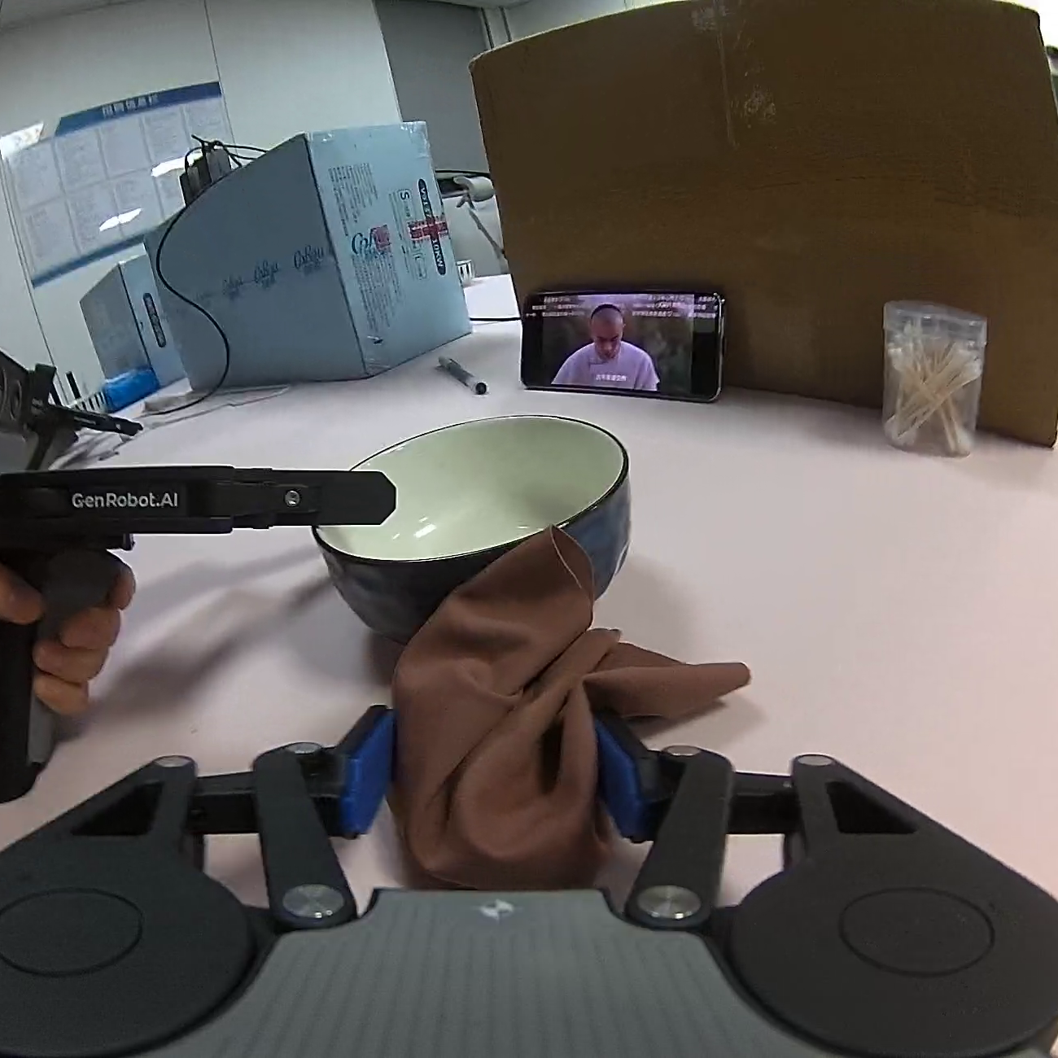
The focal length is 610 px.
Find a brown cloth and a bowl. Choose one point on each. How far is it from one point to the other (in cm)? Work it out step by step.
Brown cloth: pixel (497, 684), depth ≈ 13.6 cm
Bowl: pixel (479, 487), depth ≈ 26.7 cm
Difference in the image plane ≈ 6.4 cm
Depth difference = 26.7 - 13.6 = 13.1 cm
Straight-line distance = √(difference in the image plane² + depth difference²) = √(6.4² + 13.1²) = 14.6 cm
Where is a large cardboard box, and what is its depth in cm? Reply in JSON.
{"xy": [809, 159], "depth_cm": 26.3}
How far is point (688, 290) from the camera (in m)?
0.37
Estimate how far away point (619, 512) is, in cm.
18.1
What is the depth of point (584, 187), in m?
0.37
